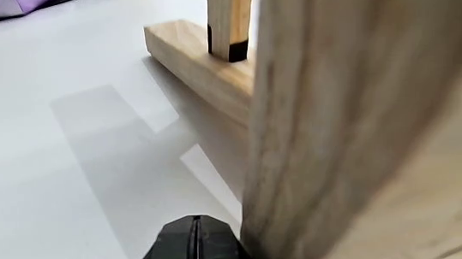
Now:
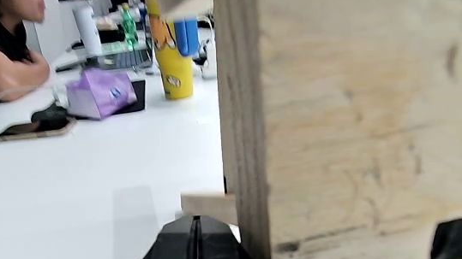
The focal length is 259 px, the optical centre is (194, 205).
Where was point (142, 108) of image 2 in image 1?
out of view
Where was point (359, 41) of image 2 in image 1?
out of view
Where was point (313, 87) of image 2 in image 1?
out of view
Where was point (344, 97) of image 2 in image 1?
out of view
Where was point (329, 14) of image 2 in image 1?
out of view
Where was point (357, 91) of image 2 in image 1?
out of view
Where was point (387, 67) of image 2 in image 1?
out of view
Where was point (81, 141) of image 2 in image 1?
out of view
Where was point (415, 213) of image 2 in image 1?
out of view
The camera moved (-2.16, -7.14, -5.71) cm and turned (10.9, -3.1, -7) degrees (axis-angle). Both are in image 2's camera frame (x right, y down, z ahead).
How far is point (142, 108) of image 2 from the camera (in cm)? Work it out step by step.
Match in image 1: out of view, so can't triangulate
Depth ≈ 56.4 cm
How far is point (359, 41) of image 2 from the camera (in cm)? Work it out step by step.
Match in image 1: out of view, so can't triangulate
Depth ≈ 5.2 cm
